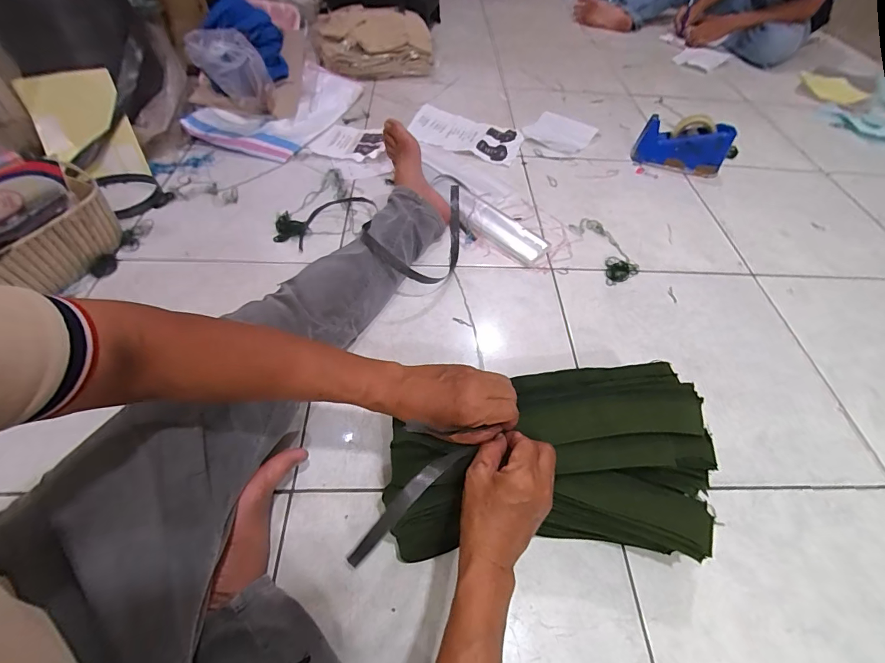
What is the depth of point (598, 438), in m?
0.39
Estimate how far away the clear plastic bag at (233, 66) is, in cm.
92.9
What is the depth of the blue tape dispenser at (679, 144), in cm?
95.8
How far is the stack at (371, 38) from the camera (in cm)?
119.2
